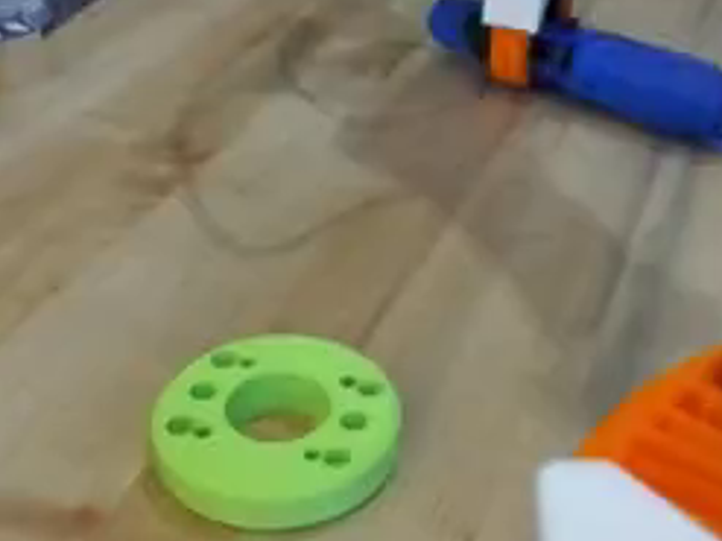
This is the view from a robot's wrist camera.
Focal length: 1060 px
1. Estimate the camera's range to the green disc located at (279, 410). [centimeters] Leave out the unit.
39.8
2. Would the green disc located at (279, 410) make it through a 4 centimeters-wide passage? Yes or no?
no
